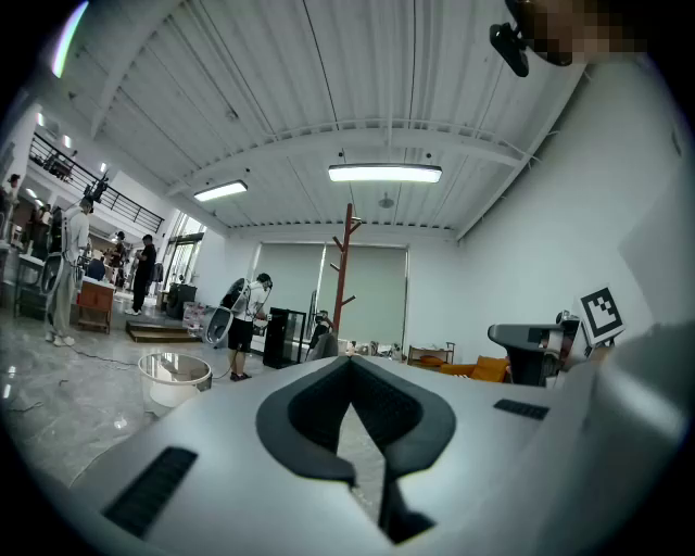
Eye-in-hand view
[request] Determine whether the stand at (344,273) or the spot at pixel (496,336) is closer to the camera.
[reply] The spot at pixel (496,336)
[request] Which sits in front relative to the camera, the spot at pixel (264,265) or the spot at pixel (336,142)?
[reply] The spot at pixel (336,142)
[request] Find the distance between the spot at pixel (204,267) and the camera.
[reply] Around 367 cm
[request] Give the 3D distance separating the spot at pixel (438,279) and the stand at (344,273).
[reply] Around 262 cm
